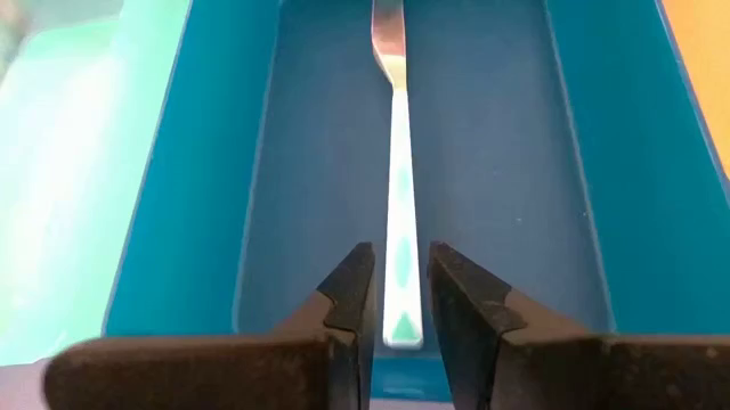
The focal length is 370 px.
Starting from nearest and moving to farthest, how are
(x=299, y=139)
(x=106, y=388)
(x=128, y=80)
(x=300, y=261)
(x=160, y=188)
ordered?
(x=106, y=388), (x=160, y=188), (x=300, y=261), (x=299, y=139), (x=128, y=80)

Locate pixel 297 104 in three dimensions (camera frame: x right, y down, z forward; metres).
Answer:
(-0.040, -0.060, 0.220)

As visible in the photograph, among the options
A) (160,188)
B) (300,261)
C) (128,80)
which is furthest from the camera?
(128,80)

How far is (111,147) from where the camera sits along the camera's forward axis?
0.779ft

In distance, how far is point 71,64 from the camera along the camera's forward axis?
0.909ft

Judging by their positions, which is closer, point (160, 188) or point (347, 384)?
point (347, 384)

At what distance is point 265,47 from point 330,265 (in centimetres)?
14.5

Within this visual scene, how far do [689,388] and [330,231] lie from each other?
0.520 feet

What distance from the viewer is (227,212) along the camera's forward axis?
0.183 metres

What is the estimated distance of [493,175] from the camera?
0.179 metres

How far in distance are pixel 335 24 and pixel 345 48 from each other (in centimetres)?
2.3

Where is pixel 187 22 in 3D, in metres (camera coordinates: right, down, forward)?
(-0.080, -0.083, 0.167)

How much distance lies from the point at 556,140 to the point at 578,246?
0.053m

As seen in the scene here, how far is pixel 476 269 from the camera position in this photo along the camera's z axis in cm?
8.6

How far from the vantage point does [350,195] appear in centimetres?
19.1

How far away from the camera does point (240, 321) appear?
0.586ft

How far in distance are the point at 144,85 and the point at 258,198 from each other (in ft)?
0.431

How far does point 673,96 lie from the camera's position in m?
0.113

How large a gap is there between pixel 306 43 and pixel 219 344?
23.3 centimetres

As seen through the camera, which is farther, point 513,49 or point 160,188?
point 513,49

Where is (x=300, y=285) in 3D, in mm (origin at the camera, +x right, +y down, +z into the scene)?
(-31, 38, 179)

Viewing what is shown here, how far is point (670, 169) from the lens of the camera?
0.377 ft

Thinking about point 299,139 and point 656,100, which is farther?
point 299,139
